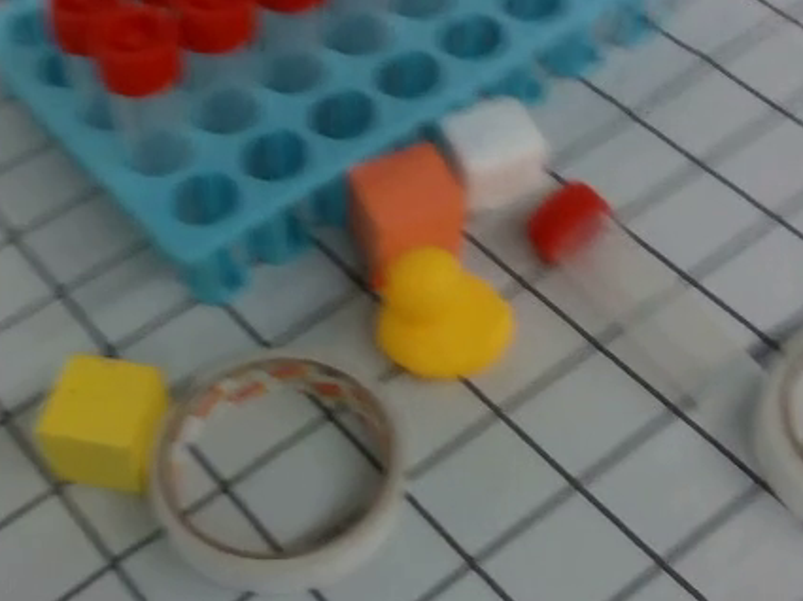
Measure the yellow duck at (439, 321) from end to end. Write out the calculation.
Physical span ≈ 4.9 cm
Endpoints: (385, 276), (489, 363)
Apparent span = √((489 − 385)² + (363 − 276)²) = 136 px
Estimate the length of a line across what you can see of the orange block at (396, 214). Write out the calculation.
Physical span ≈ 4.5 cm
Endpoints: (354, 231), (463, 188)
Apparent span = √((463 − 354)² + (231 − 188)²) = 117 px
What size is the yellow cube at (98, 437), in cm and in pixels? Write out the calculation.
Physical span ≈ 4.5 cm
Endpoints: (90, 482), (112, 360)
Apparent span = √((112 − 90)² + (482 − 360)²) = 124 px
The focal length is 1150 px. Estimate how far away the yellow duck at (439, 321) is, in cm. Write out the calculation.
Depth = focal length × physical span / apparent span = 1150 × 4.9 / 136 = 41.4 cm
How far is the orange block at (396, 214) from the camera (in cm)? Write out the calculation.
Depth = focal length × physical span / apparent span = 1150 × 4.5 / 117 = 44.2 cm
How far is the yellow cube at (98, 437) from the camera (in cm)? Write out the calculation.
Depth = focal length × physical span / apparent span = 1150 × 4.5 / 124 = 41.7 cm
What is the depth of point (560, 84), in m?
0.505
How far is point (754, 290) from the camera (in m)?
0.436
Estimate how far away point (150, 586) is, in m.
0.393
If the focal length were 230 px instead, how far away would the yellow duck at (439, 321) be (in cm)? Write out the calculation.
Depth = focal length × physical span / apparent span = 230 × 4.9 / 136 = 8.3 cm
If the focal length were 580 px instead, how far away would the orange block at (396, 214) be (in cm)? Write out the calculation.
Depth = focal length × physical span / apparent span = 580 × 4.5 / 117 = 22.3 cm
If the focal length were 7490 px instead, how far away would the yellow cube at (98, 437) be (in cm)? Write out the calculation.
Depth = focal length × physical span / apparent span = 7490 × 4.5 / 124 = 271.8 cm
